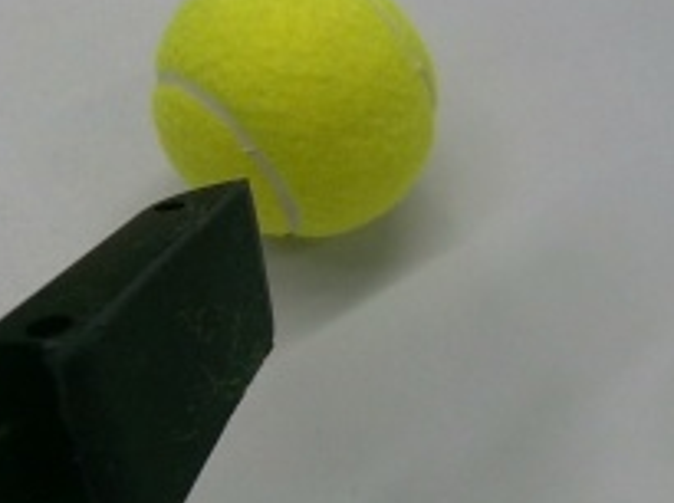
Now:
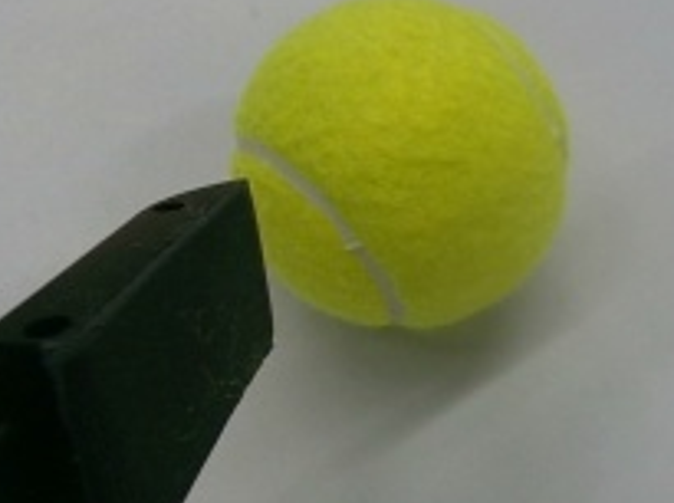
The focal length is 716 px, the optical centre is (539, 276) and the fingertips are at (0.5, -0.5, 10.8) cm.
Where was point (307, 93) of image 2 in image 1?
[209, 29]
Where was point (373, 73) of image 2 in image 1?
[260, 11]
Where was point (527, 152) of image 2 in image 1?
[390, 76]
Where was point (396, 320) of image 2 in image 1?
[290, 222]
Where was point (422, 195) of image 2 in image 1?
[302, 104]
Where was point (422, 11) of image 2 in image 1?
out of view
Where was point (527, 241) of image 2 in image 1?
[397, 151]
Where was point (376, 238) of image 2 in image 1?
[266, 140]
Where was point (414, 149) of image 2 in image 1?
[294, 67]
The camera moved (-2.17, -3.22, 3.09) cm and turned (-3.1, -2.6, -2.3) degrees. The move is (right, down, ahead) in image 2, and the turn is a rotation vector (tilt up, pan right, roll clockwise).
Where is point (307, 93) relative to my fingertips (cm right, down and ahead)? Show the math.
Match in image 1: (209, 29)
Lens distortion: small
Corrected for the turn = (209, 29) rotated by (3.1, 2.6, 2.3) degrees = (252, -22)
Parallax in y = -22 - 93 = -115 px
Pixels from centre = -22 - 276 = -298 px
Depth = (focal length × move down - pixels from centre × move ahead) / parallax = (716 × (-3.22) - (-298) × 3.09) / (-115) = (-2305.52 - (-920.82)) / (-115) = -1384.7 / (-115) = 12.0 cm
Right of the camera = (x - centre x) × depth / focal length = (307 - 539) × 12.0 / 716 = -3.9 cm
Down from the camera = (y - centre y) × depth / focal length = (93 - 276) × 12.0 / 716 = -3.1 cm
From the fingertips = (right, down, depth) - fingertips = (-3.9, -3.1, 12.0) - (0.5, -0.5, 10.8) = (-4.4, -2.6, 1.2) cm
Is that point where the fingertips would close? no
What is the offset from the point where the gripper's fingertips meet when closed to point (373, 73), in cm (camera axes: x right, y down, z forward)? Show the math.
Match in image 1: (260, 11)
Lens distortion: small
Corrected for the turn = (260, 11) rotated by (3.1, 2.6, 2.3) degrees = (303, -40)
Parallax in y = -40 - 73 = -113 px
Pixels from centre = -40 - 276 = -316 px
Depth = (focal length × move down - pixels from centre × move ahead) / parallax = (716 × (-3.22) - (-316) × 3.09) / (-113) = (-2305.52 - (-976.44)) / (-113) = -1329.08 / (-113) = 11.8 cm
Right of the camera = (x - centre x) × depth / focal length = (373 - 539) × 11.8 / 716 = -2.7 cm
Down from the camera = (y - centre y) × depth / focal length = (73 - 276) × 11.8 / 716 = -3.3 cm
From the fingertips = (right, down, depth) - fingertips = (-2.7, -3.3, 11.8) - (0.5, -0.5, 10.8) = (-3.2, -2.8, 1.0) cm
Is that point where the fingertips would close? no
